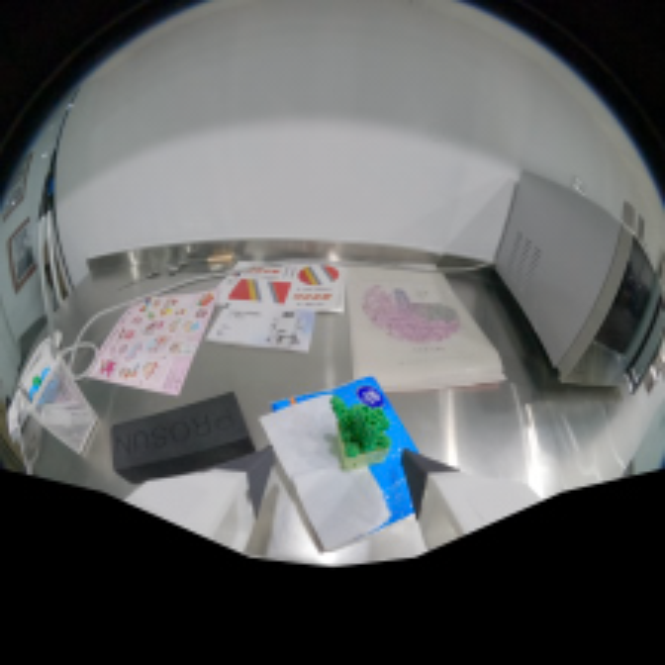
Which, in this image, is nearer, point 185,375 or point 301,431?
point 301,431

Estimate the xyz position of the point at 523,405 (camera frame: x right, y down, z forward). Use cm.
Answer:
(26.7, 9.9, 27.8)

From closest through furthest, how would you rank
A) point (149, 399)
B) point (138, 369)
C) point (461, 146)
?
point (149, 399) → point (138, 369) → point (461, 146)

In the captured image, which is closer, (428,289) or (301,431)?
(301,431)

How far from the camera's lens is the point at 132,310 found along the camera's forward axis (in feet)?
1.24

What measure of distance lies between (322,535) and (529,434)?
0.28m

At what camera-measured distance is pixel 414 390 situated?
299 mm

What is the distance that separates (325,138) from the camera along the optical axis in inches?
14.73

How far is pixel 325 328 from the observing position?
14.66 inches

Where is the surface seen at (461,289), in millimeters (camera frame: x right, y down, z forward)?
(269, -94, 489)

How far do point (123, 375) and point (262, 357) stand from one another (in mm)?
213

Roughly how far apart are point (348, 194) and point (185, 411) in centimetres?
45.5

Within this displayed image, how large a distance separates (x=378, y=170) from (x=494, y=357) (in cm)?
38.8

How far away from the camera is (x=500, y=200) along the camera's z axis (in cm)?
42.4

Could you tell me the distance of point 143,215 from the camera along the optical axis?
443 mm

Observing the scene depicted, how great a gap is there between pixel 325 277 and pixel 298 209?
155mm

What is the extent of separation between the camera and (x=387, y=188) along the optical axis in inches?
17.35

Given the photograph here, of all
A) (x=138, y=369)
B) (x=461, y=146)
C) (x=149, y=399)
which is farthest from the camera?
(x=461, y=146)

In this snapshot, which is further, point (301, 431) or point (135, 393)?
point (135, 393)

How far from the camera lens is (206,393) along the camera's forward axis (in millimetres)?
274

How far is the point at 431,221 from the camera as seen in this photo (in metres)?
0.48

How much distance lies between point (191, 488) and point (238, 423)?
153 millimetres

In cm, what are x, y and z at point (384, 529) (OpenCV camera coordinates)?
(4.6, 17.2, 17.6)
